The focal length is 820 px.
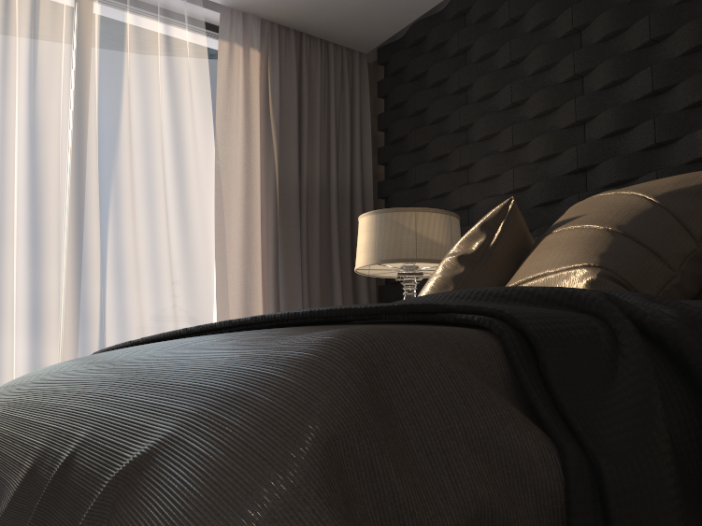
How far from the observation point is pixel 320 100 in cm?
466

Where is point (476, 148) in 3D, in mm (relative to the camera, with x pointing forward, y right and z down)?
(3932, 604, -552)

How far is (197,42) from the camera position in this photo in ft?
14.1

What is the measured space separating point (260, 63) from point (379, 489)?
416 cm

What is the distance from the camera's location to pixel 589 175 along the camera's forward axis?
3.28 meters

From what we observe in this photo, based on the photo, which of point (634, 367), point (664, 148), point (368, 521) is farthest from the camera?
point (664, 148)

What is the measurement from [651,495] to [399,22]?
13.6 ft

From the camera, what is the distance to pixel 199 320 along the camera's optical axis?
161 inches

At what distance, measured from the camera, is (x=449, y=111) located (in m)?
4.15

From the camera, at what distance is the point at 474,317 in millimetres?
746

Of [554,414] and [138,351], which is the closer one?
[554,414]

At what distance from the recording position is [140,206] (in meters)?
4.00

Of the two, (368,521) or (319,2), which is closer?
(368,521)

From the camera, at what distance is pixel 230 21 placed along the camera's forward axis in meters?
4.40

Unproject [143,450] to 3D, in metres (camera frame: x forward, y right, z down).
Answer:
(0.66, -0.16, 0.15)

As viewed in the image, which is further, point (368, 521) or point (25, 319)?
point (25, 319)

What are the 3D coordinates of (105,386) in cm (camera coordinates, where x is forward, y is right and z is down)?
(93, -27, 14)

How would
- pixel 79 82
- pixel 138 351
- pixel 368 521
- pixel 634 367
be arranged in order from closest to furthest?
pixel 368 521 < pixel 634 367 < pixel 138 351 < pixel 79 82

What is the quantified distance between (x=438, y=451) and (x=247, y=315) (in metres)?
3.62

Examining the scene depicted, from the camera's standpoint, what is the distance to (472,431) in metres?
0.63

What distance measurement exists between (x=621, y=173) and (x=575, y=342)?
2.52 m

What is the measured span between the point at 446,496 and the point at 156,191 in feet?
11.8

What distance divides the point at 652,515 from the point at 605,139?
274 cm
